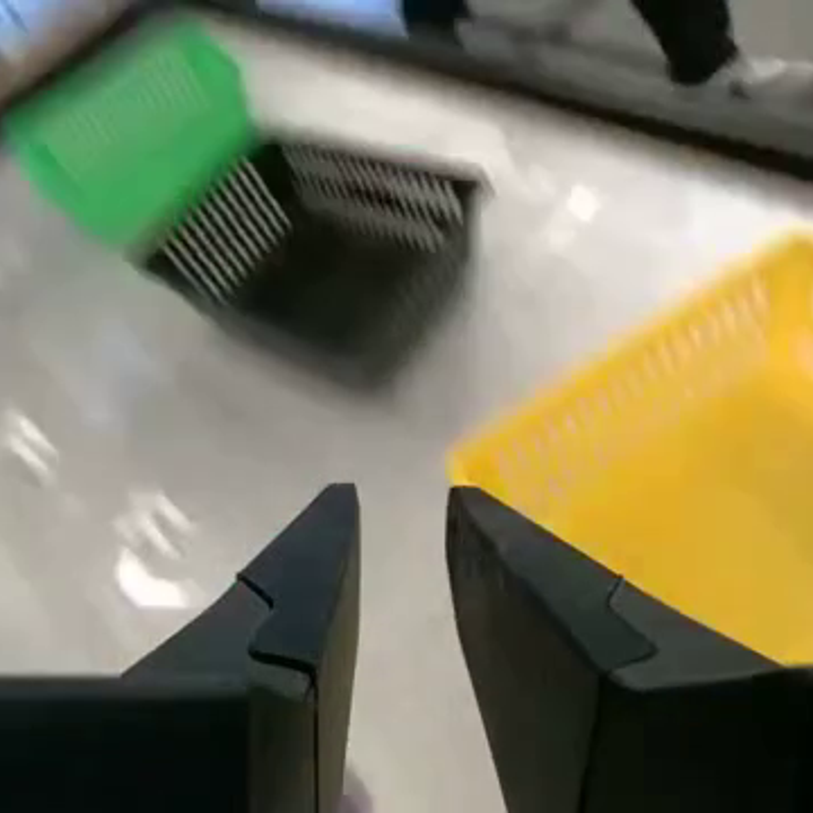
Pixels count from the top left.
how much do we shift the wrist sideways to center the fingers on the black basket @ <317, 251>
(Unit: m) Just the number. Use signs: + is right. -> -0.03
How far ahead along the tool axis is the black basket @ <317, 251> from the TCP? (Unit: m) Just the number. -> 0.28
